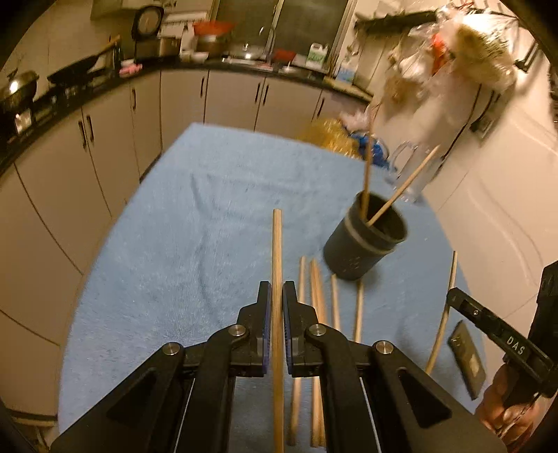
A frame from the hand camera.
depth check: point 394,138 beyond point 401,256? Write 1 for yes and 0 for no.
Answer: 1
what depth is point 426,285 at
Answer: The picture puts point 426,285 at a depth of 31.4 centimeters.
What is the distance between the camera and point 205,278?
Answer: From the lens, point 205,278 is about 23.5 centimeters away.
